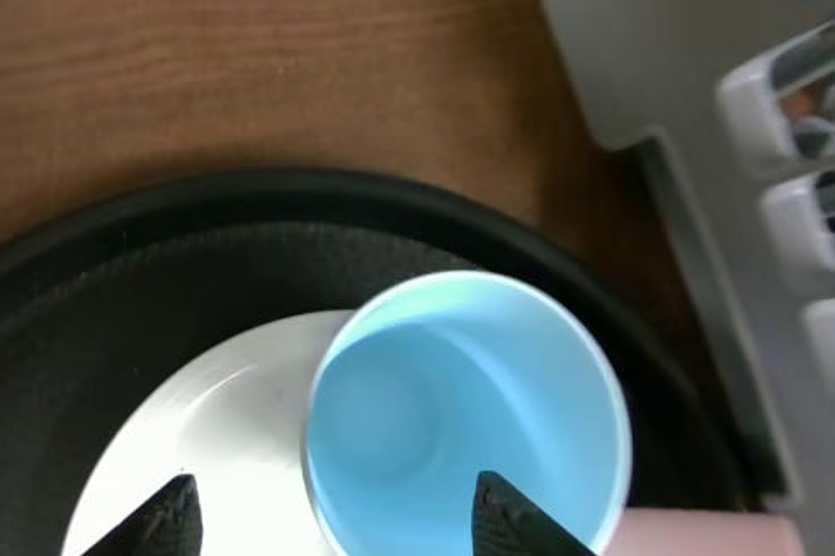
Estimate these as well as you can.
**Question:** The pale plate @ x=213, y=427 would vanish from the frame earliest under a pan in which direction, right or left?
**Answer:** right

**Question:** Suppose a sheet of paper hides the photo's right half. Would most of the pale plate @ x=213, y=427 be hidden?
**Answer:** no

